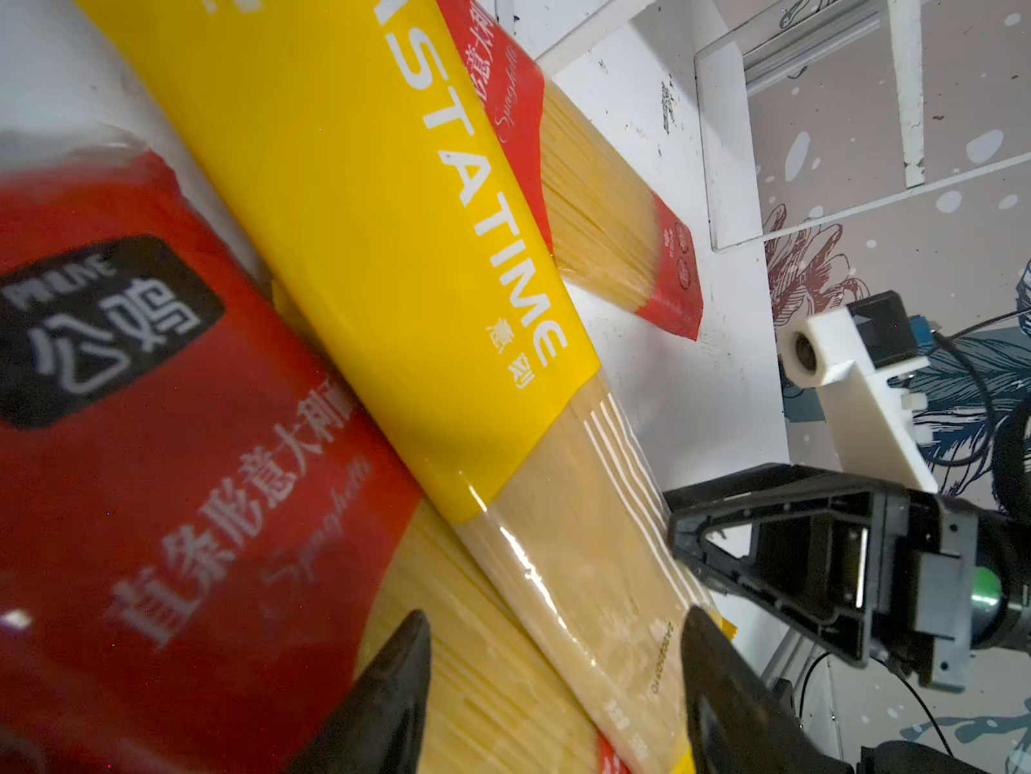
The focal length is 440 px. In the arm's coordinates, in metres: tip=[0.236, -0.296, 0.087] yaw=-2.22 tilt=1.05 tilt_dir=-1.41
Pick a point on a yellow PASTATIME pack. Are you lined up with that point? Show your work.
Yellow PASTATIME pack: pixel (318, 100)
Going straight down, the gripper lands at: (436, 598)
Offset right in the picture ~ -0.047 m
Offset up in the picture ~ 0.109 m
Picture right, in the arm's axes = (cos(yaw), sin(yaw)) = (cos(-2.22), sin(-2.22)) = (-0.605, -0.797)
Picture up, in the arm's axes = (-sin(yaw), cos(yaw)) = (0.797, -0.605)
Move = offset right * picture right + offset up * picture up = -0.047 * (-0.605, -0.797) + 0.109 * (0.797, -0.605) = (0.115, -0.028) m
New position = tip + move = (0.236, -0.296) + (0.115, -0.028) = (0.351, -0.324) m
Distance to move = sqrt(0.115**2 + (-0.028)**2) = 0.118 m
Lined up (within 0.02 m)? 0.118 >= 0.02, so no
